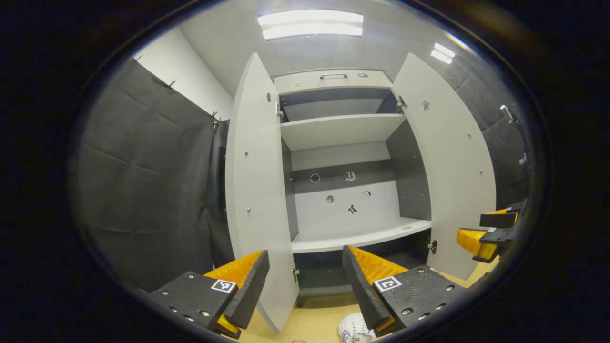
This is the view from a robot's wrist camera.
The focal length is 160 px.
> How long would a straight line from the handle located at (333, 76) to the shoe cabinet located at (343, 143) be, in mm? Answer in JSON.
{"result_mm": 364}
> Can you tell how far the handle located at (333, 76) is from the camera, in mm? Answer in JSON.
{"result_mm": 522}
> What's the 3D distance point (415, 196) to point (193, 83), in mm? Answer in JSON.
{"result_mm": 2309}
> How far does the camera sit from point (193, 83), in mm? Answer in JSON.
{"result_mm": 1146}
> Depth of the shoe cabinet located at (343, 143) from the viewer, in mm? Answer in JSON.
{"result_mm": 715}
